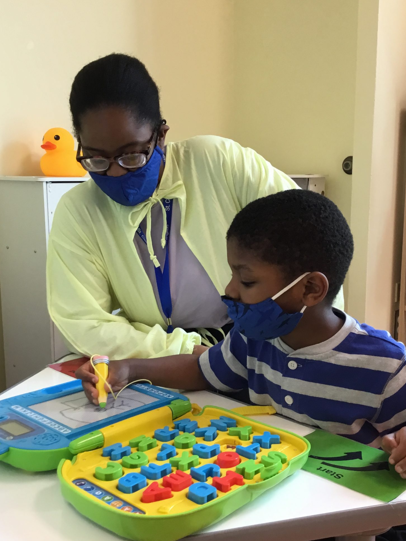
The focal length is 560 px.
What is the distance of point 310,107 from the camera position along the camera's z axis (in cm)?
286

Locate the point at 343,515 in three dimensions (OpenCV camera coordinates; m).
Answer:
(0.17, 0.30, 0.67)

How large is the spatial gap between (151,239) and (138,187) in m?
0.14

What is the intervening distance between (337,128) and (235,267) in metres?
1.99

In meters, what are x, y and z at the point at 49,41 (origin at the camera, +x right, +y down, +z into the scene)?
(-0.60, -0.90, 2.24)

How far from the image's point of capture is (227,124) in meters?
3.15

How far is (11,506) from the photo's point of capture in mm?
719

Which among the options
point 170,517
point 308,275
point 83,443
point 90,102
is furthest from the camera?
point 90,102

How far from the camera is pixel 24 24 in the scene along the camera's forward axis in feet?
7.08

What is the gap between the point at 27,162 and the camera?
223cm

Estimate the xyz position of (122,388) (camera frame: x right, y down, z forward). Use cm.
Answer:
(-15, 22, 107)

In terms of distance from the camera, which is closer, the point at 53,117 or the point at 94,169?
the point at 94,169

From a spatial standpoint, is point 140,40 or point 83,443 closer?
point 83,443

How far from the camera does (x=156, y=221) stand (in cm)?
142

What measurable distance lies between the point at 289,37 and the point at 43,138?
145cm

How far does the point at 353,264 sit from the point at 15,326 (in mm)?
1359

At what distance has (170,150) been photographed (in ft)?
4.79

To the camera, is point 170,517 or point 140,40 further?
point 140,40

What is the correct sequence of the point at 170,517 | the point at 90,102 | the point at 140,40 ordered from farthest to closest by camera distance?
the point at 140,40, the point at 90,102, the point at 170,517

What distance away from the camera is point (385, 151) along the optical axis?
7.34 feet

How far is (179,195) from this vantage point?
1.42 metres

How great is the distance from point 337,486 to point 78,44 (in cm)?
212

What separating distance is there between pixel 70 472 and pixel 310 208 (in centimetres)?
59
